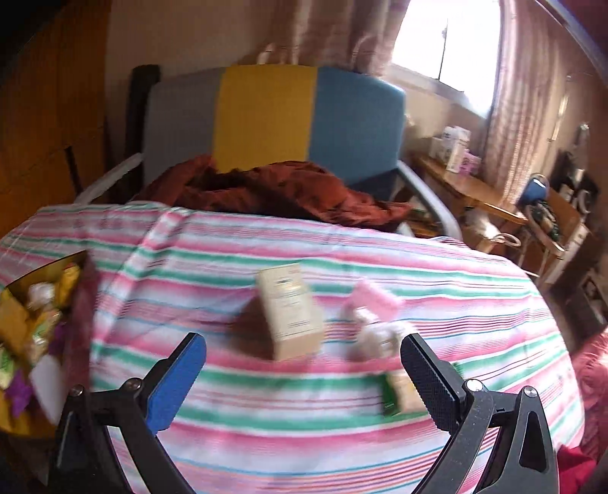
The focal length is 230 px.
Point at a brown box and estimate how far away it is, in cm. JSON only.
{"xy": [294, 319], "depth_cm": 22.4}
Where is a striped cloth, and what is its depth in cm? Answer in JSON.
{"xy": [303, 424], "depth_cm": 18.9}
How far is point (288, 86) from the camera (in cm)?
70.1
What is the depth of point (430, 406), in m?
0.072
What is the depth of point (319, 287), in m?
0.324
